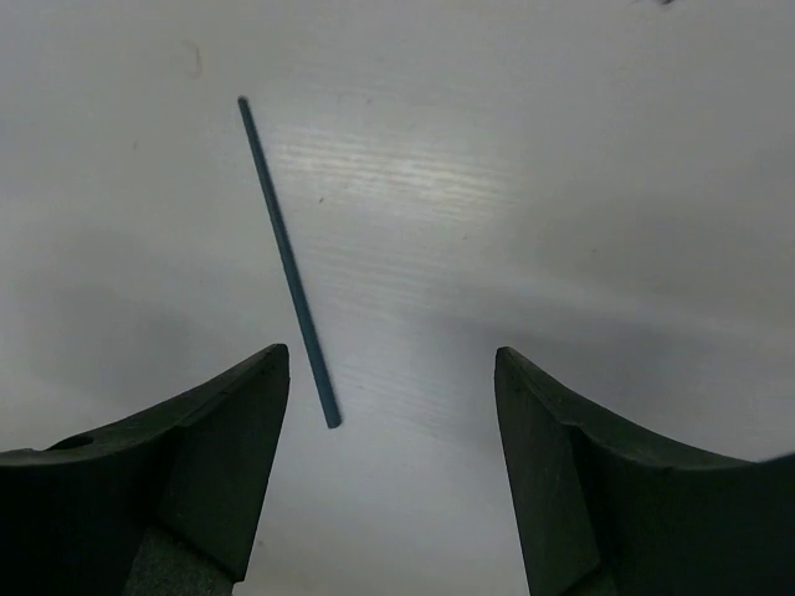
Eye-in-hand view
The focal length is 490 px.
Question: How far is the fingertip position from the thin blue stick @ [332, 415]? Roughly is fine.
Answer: That's about 144 mm.

